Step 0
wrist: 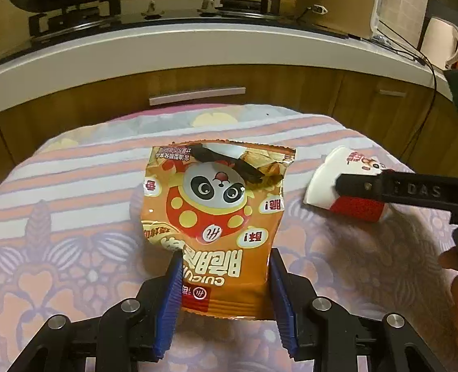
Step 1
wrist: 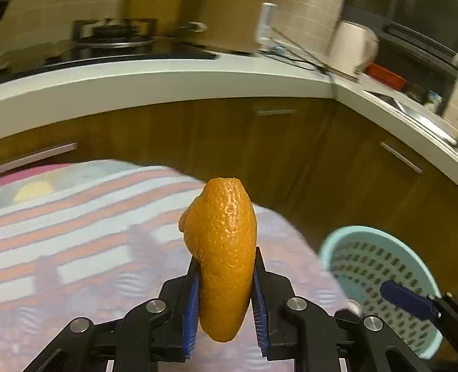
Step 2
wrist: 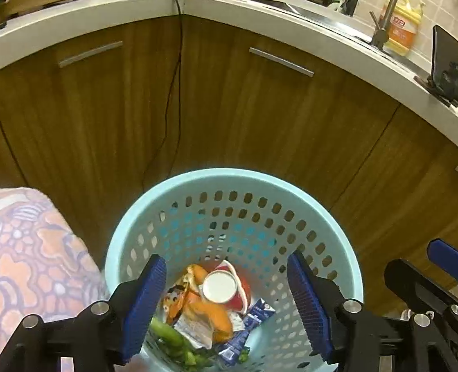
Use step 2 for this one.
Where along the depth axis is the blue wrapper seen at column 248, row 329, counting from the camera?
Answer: The camera is 13.6 inches from the blue wrapper seen at column 248, row 329.
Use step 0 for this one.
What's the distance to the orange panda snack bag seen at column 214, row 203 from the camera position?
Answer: 5.1 inches or so.
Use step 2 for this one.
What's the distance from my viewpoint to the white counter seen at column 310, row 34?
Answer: Close to 15.2 inches.
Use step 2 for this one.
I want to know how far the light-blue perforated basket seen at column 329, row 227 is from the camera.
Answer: It's about 11.4 inches away.
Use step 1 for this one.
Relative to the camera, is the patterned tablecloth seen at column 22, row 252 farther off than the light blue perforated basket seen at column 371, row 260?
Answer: No
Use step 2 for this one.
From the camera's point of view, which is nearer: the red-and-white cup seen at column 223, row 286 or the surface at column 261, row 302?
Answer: The red-and-white cup seen at column 223, row 286 is closest.
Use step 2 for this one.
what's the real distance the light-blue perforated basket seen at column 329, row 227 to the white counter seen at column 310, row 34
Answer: I get 13.6 inches.
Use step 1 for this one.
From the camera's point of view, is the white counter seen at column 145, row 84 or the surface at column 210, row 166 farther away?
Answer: It's the surface at column 210, row 166.
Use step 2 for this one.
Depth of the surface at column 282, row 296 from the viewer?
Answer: Looks like 15.0 inches.
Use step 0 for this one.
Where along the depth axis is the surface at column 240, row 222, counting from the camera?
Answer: 4.9 inches from the camera.
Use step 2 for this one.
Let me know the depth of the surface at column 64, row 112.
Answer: The surface at column 64, row 112 sits about 15.4 inches away.
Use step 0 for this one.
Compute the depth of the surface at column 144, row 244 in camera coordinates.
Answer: It's about 6.8 inches away.
